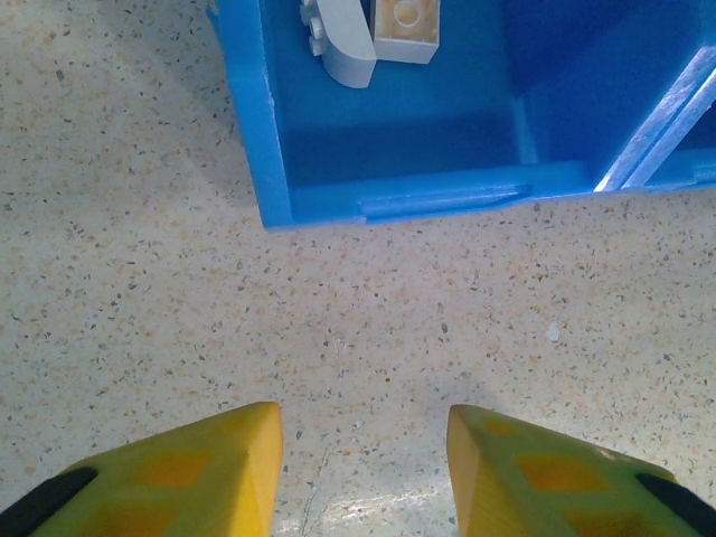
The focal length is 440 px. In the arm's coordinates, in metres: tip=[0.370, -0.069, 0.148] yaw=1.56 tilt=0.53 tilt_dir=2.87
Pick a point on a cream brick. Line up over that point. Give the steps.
Cream brick: pixel (408, 28)
Spot straight below the gripper: (325, 344)
Error right in the image ≈ 0.036 m
Error up in the image ≈ 0.154 m
Image right, in the arm's axes = (cos(yaw), sin(yaw)) = (cos(1.56), sin(1.56)) = (0.011, 1.000)
Image up, in the arm's axes = (-sin(yaw), cos(yaw)) = (-1.000, 0.011)
Move = error right × image right + error up × image up = 0.036 × (0.011, 1.000) + 0.154 × (-1.000, 0.011) = (-0.154, 0.038) m
New position = tip + move = (0.370, -0.069) + (-0.154, 0.038) = (0.216, -0.031) m
Distance to move = √((-0.154)² + 0.038²) = 0.159 m
Already lined up (within 0.02 m)? 0.159 ≥ 0.02, so no
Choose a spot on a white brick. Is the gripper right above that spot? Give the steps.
White brick: pixel (341, 39)
Spot straight below the gripper: (325, 344)
Error right in the image ≈ 0.003 m
Error up in the image ≈ 0.142 m
Image right, in the arm's axes = (cos(yaw), sin(yaw)) = (cos(1.56), sin(1.56)) = (0.011, 1.000)
Image up, in the arm's axes = (-sin(yaw), cos(yaw)) = (-1.000, 0.011)
Move = error right × image right + error up × image up = 0.003 × (0.011, 1.000) + 0.142 × (-1.000, 0.011) = (-0.142, 0.005) m
New position = tip + move = (0.370, -0.069) + (-0.142, 0.005) = (0.228, -0.064) m
Distance to move = √((-0.142)² + 0.005²) = 0.142 m
Lined up (within 0.02 m)? 0.142 ≥ 0.02, so no
